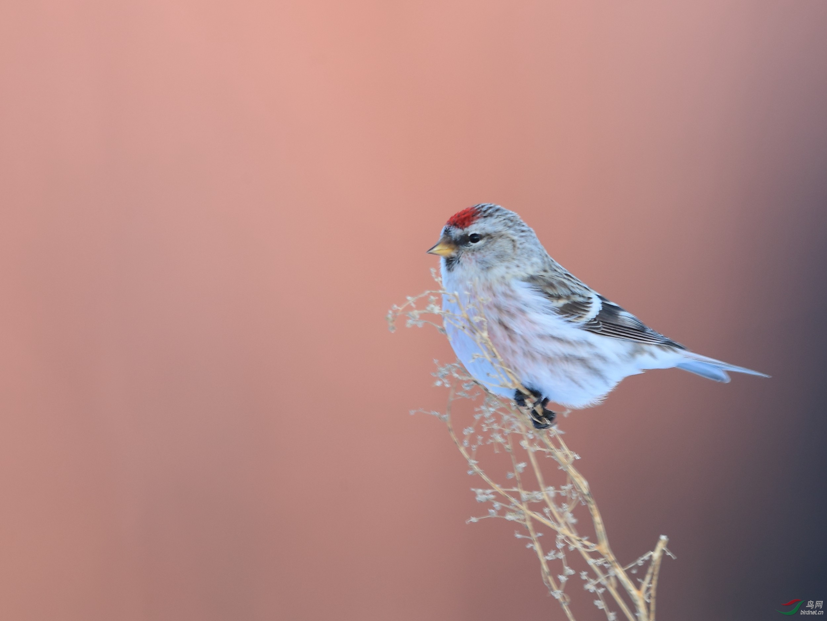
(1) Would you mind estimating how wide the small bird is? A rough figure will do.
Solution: Roughly 5cm.
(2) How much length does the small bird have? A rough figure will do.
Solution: I'd guess 12cm.
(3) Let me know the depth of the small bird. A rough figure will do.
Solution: Approximately 32cm.
